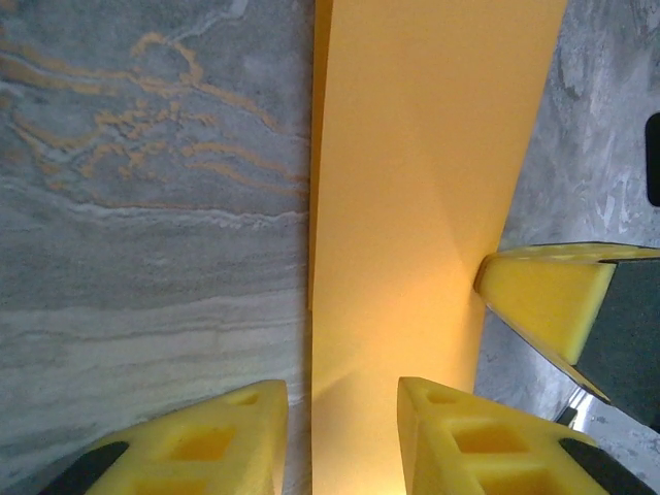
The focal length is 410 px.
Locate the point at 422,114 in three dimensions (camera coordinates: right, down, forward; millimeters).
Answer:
(22, -33, 100)

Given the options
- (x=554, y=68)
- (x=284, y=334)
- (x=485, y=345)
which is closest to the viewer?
(x=284, y=334)

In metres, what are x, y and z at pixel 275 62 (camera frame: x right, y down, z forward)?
(-0.010, -0.031, 0.068)

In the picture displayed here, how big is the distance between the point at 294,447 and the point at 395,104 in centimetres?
8.8

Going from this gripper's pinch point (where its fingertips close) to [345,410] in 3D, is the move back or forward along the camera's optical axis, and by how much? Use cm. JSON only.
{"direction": "forward", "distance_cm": 2.2}

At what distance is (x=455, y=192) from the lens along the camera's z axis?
122 mm

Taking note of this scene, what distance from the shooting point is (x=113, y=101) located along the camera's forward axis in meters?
0.053

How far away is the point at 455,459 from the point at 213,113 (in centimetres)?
6.3

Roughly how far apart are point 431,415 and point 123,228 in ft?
0.193

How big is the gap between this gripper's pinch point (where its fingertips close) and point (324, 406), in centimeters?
1.6

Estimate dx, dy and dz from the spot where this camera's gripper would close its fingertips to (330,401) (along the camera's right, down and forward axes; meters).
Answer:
(-0.003, 0.006, 0.015)

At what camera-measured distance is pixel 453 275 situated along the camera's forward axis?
5.41 inches

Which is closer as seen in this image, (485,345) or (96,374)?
(96,374)

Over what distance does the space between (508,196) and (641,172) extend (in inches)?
10.43

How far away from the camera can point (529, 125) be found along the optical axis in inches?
5.77

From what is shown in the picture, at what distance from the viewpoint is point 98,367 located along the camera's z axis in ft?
0.203

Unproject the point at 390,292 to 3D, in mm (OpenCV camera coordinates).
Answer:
(15, 12, 113)

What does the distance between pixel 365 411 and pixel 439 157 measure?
7.8 cm

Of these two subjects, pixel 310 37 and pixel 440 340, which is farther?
pixel 440 340

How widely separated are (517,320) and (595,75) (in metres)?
0.126

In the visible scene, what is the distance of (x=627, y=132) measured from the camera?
10.17 inches

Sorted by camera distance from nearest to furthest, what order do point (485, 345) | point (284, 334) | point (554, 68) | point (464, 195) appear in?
point (284, 334)
point (464, 195)
point (554, 68)
point (485, 345)

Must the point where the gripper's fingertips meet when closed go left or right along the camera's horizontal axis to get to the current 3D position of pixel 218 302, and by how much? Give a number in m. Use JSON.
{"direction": "left", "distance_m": 0.023}

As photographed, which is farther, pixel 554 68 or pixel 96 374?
pixel 554 68

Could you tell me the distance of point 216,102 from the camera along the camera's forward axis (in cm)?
6.3

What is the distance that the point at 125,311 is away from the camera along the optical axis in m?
0.062

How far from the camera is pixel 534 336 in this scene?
13.6 cm
